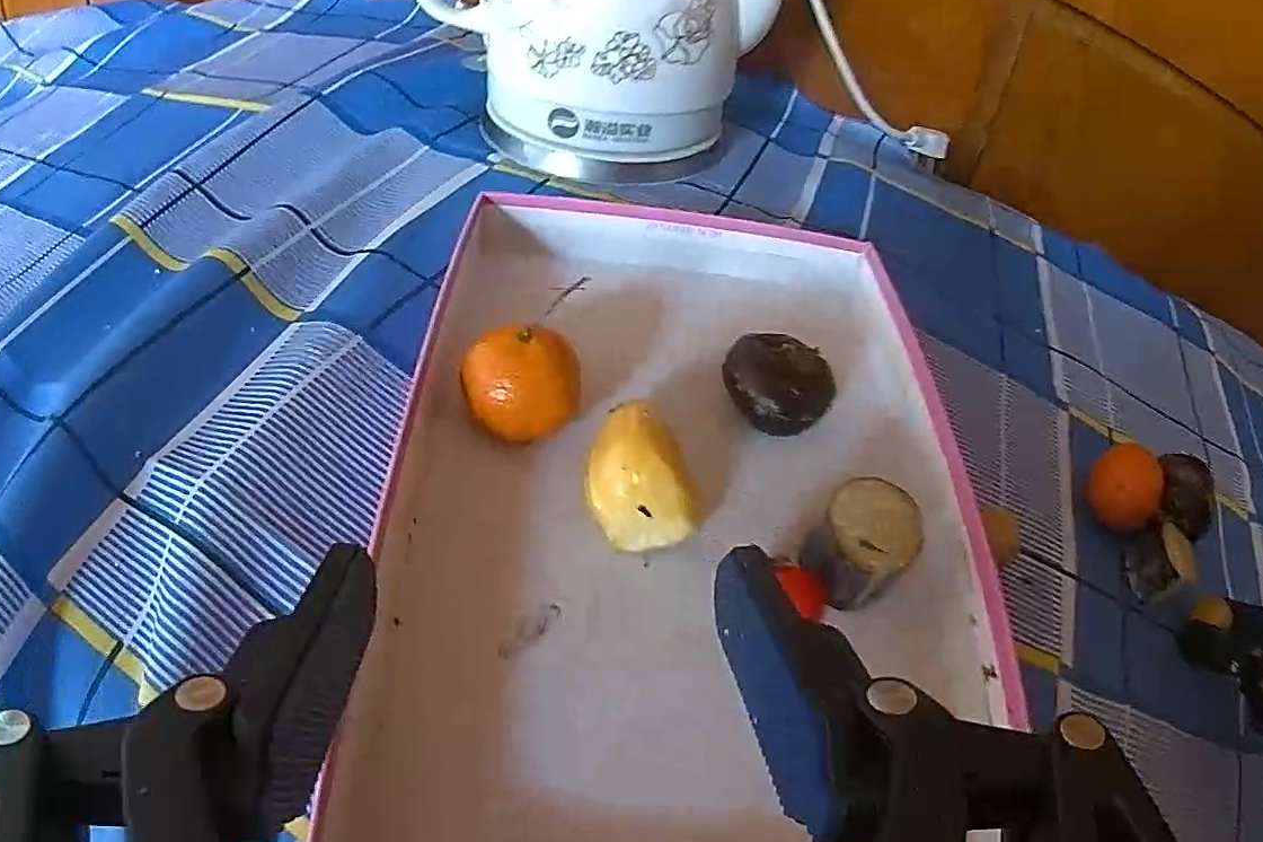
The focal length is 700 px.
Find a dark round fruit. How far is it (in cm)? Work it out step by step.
Location: (777, 384)
Edge pixels: (741, 335), (813, 425)
Size in the image = sqrt((813 - 741)^2 + (425 - 335)^2) = 115 px
Physical size: about 4.3 cm
Depth = focal length * physical size / size in the image = 700 * 4.3 / 115 = 26.2 cm
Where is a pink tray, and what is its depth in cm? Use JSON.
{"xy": [812, 462], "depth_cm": 24.3}
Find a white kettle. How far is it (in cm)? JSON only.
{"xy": [617, 28], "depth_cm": 31.9}
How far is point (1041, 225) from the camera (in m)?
0.414
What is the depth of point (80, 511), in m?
0.201
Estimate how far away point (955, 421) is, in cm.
26.9
